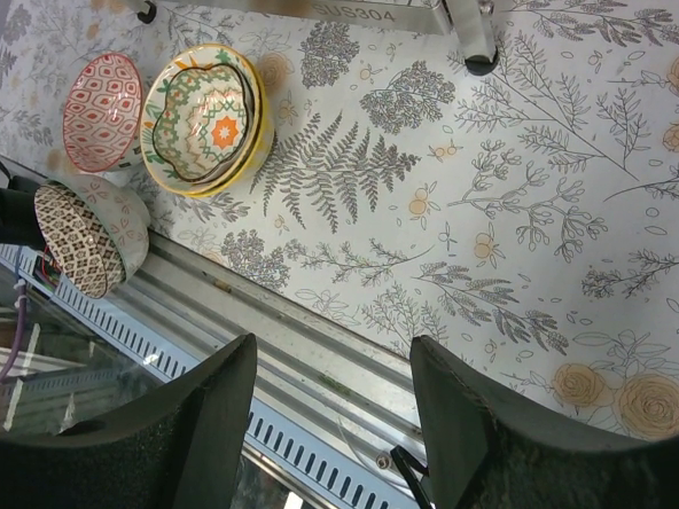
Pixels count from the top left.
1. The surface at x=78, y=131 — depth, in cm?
I'd say 45.4 cm.
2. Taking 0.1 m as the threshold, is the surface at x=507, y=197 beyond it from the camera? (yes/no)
yes
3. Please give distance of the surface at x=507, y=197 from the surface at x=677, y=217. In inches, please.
About 3.8 in, straight-line.
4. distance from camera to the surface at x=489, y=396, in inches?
Roughly 3.0 in.
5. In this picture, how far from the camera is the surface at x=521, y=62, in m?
I'd say 0.316 m.
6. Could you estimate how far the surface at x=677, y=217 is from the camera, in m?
Approximately 0.268 m.
